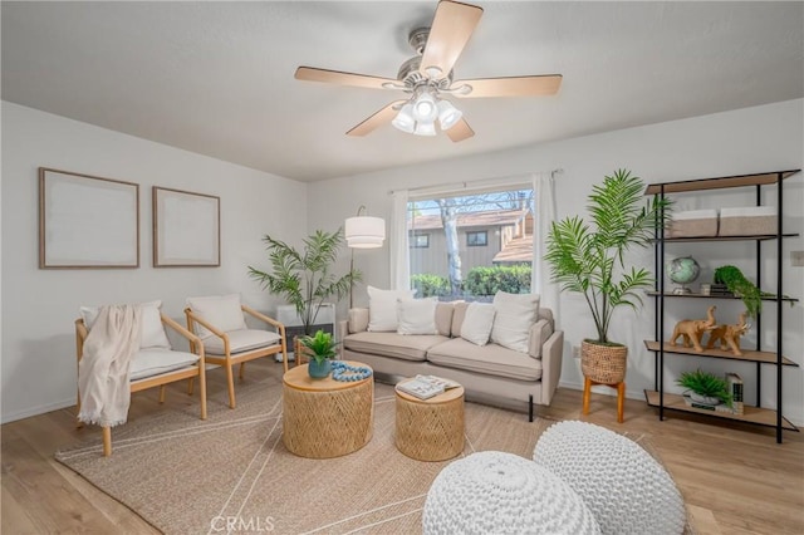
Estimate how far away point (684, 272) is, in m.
2.834
